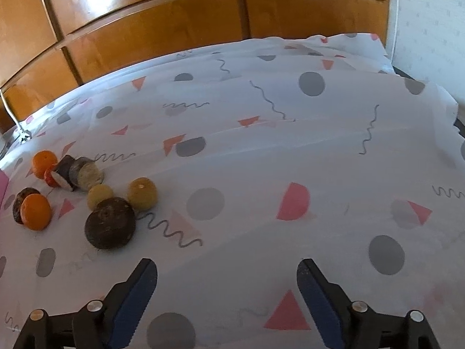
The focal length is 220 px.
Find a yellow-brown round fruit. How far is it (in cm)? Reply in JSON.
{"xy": [142, 191], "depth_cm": 16.3}
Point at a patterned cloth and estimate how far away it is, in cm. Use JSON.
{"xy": [280, 153], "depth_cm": 19.3}
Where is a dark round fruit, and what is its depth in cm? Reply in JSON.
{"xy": [110, 226], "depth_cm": 14.5}
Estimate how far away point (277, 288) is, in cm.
12.3
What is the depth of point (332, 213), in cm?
14.8
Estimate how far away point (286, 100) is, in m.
0.235
